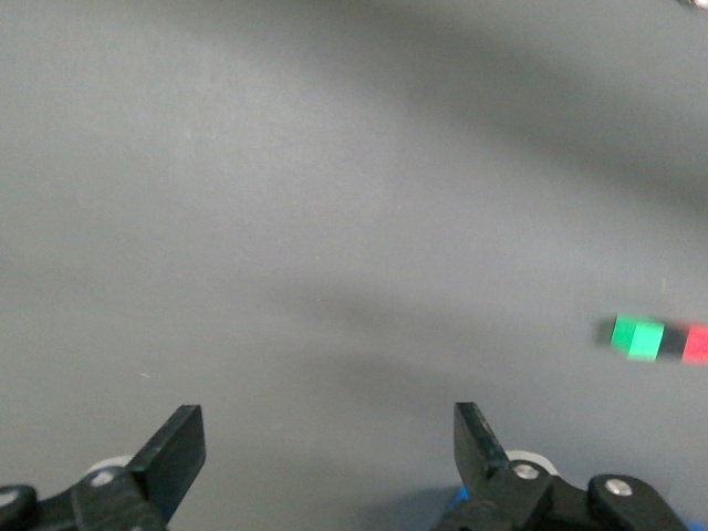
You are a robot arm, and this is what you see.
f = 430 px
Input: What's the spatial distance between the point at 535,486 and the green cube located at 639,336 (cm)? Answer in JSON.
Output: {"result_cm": 48.2}
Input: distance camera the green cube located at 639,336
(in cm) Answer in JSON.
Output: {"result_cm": 48.9}
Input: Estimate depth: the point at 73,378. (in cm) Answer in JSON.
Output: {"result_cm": 47.1}
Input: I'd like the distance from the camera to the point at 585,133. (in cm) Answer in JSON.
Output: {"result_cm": 47.6}
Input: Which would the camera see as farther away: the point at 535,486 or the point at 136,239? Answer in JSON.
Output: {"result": "point at 136,239"}
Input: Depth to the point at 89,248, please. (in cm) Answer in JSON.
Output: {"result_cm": 44.6}
